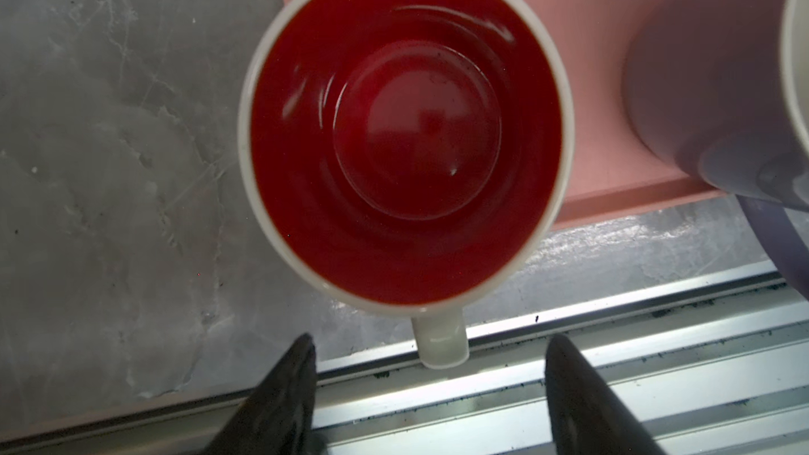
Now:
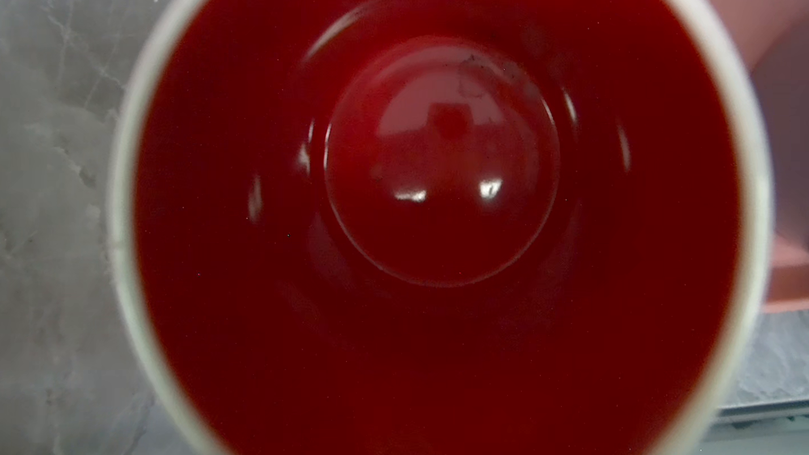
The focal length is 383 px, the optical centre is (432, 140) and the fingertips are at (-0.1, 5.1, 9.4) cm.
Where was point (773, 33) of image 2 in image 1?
[643, 16]
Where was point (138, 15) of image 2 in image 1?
[180, 33]
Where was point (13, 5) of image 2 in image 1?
[81, 32]
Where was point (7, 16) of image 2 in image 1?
[76, 41]
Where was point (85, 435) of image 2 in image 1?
[152, 365]
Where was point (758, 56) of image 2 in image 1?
[635, 33]
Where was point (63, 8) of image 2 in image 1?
[120, 32]
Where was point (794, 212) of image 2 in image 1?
[663, 140]
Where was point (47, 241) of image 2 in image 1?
[115, 213]
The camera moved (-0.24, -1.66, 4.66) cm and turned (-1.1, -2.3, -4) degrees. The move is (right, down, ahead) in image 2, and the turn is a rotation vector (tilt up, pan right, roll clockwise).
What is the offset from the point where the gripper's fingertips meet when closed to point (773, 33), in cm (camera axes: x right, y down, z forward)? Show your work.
In image 1: (643, 16)
Lens distortion: small
With the camera's turn undone = (643, 16) rotated by (1.1, 2.3, 4) degrees = (674, 21)
Parallax in x = 674 − 773 = -99 px
Pixels from centre = 674 − 432 = 242 px
Depth = (focal length × move right − pixels from centre × move ahead) ÷ parallax = (383 × (-0.24) − 242 × 4.66) ÷ (-99) = (-91.92 − 1127.72) ÷ (-99) = -1219.64 ÷ (-99) = 12.3 cm
Right of the camera ≈ 11.0 cm
Down from the camera ≈ -3.2 cm
Offset = (right, down, depth) − fingertips = (11.0, -3.2, 12.3) − (-0.1, 5.1, 9.4) = (11.1, -8.3, 2.9) cm
If I closed now, would that point be between the fingertips? no
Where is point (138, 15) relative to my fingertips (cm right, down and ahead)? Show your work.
In image 1: (180, 33)
Lens distortion: small
With the camera's turn undone = (180, 33) rotated by (1.1, 2.3, 4) degrees = (208, 11)
Parallax in x = 208 − 138 = 70 px
Pixels from centre = 208 − 432 = -224 px
Depth = (focal length × move right − pixels from centre × move ahead) ÷ parallax = (383 × (-0.24) − (-224) × 4.66) ÷ 70 = (-91.92 − (-1043.84)) ÷ 70 = 951.92 ÷ 70 = 13.6 cm
Right of the camera ≈ -10.5 cm
Down from the camera ≈ -4.1 cm
Offset = (right, down, depth) − fingertips = (-10.5, -4.1, 13.6) − (-0.1, 5.1, 9.4) = (-10.4, -9.2, 4.2) cm
If I closed now, would that point be between the fingertips? no
